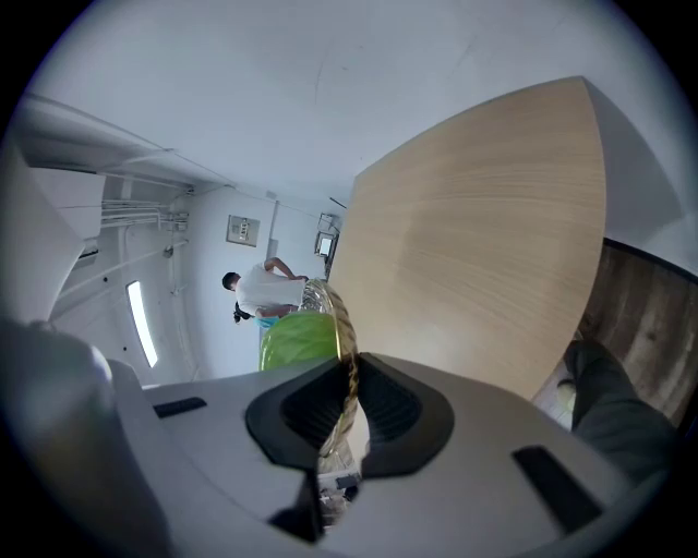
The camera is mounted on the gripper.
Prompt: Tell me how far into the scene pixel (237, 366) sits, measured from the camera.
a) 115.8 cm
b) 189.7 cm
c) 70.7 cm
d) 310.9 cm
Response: d

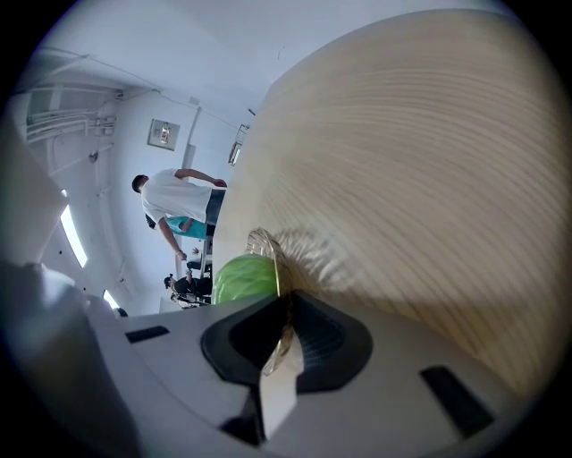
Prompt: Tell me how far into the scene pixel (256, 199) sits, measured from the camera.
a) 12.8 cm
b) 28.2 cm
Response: b

